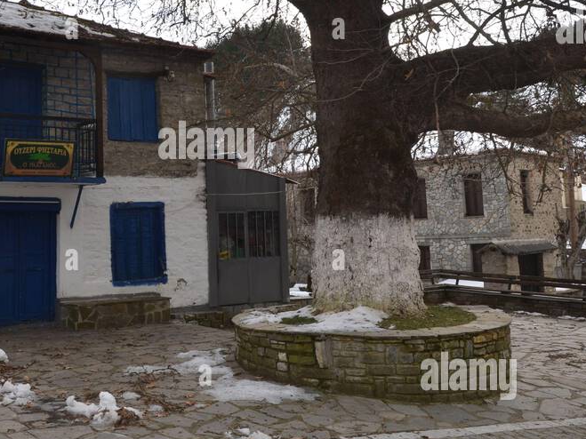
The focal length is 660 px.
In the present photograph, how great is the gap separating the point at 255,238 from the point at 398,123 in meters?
7.89

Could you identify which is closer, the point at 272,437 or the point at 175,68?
the point at 272,437

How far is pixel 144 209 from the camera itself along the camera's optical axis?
13729 mm

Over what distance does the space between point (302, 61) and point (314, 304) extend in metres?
9.25

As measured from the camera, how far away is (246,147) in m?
14.3

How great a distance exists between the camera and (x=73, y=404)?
624cm

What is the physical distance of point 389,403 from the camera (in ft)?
23.3

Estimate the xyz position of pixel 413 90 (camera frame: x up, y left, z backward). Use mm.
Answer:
(1576, -1441, -8141)

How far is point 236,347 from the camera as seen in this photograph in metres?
8.74

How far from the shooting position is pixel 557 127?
8801 mm

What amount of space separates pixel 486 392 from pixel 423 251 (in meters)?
26.8

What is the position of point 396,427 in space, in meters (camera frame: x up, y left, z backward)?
(-1.90, -0.92, -6.32)

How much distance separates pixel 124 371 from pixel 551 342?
737 centimetres

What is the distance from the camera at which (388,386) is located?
719 cm

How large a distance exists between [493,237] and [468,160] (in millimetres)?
20712

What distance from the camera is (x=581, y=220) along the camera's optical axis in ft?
88.6

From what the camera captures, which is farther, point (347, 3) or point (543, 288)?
point (543, 288)

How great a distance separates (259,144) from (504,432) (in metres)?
8.53

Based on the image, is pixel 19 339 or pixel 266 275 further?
pixel 266 275

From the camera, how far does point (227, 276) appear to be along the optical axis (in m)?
15.0

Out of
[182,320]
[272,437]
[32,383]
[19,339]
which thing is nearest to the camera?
[272,437]

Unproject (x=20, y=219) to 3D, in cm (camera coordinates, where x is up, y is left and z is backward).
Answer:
(-2, 528, -1219)

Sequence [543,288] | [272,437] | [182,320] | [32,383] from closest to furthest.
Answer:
[272,437] < [32,383] < [182,320] < [543,288]
